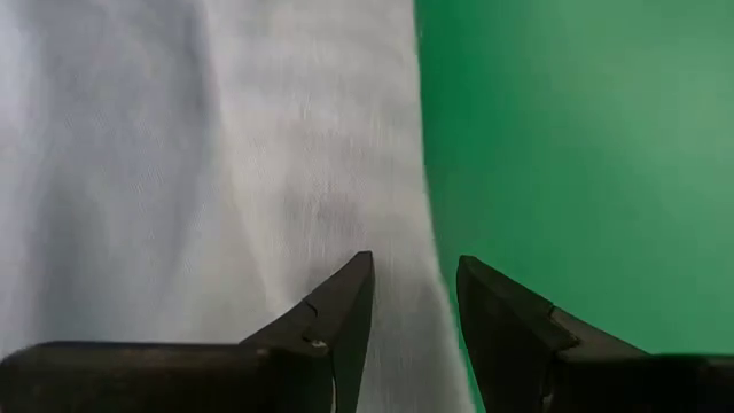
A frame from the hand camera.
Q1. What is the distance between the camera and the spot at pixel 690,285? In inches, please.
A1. 5.6 inches

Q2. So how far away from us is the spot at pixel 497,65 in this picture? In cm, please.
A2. 17.2 centimetres

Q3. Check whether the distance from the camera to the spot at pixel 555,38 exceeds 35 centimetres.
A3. no

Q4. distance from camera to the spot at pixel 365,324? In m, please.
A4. 0.091 metres

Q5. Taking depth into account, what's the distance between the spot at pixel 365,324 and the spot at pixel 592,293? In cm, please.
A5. 10.5 centimetres

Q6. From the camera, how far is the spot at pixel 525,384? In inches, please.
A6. 2.5 inches

